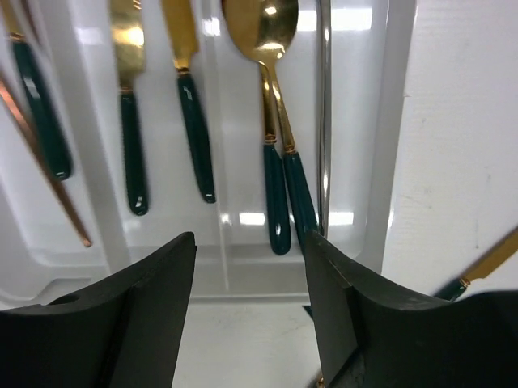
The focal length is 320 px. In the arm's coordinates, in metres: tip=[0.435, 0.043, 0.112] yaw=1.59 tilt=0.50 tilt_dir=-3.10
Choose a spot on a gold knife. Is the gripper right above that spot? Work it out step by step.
Gold knife: pixel (198, 153)
Spot straight below the gripper: (254, 184)
Error right in the image ≈ -0.035 m
Error up in the image ≈ 0.024 m
Image right, in the arm's axes = (cos(yaw), sin(yaw)) = (cos(1.59), sin(1.59)) = (-0.019, 1.000)
Image up, in the arm's axes = (-sin(yaw), cos(yaw)) = (-1.000, -0.019)
Move = error right × image right + error up × image up = -0.035 × (-0.019, 1.000) + 0.024 × (-1.000, -0.019) = (-0.023, -0.035) m
Goal = tip + move = (0.435, 0.043) + (-0.023, -0.035) = (0.412, 0.008) m
Distance to move = √((-0.023)² + (-0.035)²) = 0.042 m
Lined up (within 0.02 m)? 0.042 ≥ 0.02, so no
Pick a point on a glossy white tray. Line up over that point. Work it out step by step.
Glossy white tray: pixel (45, 263)
Spot straight below the gripper: (254, 184)
Error right in the image ≈ -0.167 m
Error up in the image ≈ -0.065 m
Image right, in the arm's axes = (cos(yaw), sin(yaw)) = (cos(1.59), sin(1.59)) = (-0.019, 1.000)
Image up, in the arm's axes = (-sin(yaw), cos(yaw)) = (-1.000, -0.019)
Move = error right × image right + error up × image up = -0.167 × (-0.019, 1.000) + (-0.065) × (-1.000, -0.019) = (0.068, -0.166) m
Goal = tip + move = (0.435, 0.043) + (0.068, -0.166) = (0.503, -0.123) m
Distance to move = √(0.068² + (-0.166)²) = 0.179 m
Already lined up (within 0.02 m)? 0.179 ≥ 0.02, so no
